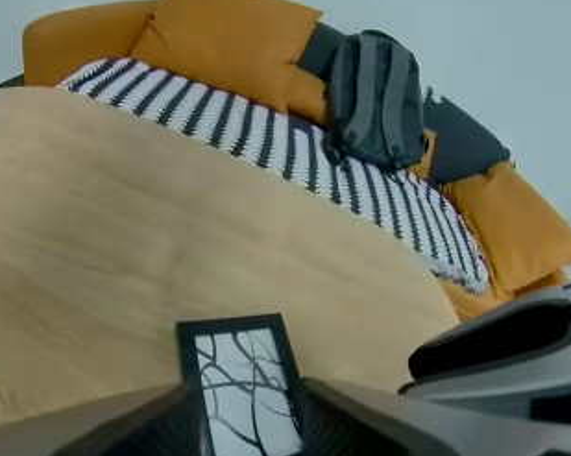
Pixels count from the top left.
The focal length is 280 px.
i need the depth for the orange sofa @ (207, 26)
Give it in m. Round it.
Roughly 0.71 m.

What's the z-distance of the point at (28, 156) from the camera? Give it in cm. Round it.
Roughly 27 cm.

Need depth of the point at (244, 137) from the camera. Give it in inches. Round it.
Roughly 25 in.

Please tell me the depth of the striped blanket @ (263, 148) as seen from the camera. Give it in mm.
Roughly 647 mm.

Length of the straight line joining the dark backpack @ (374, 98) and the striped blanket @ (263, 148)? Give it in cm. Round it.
Roughly 42 cm.

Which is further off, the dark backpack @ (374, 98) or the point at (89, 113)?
The dark backpack @ (374, 98).

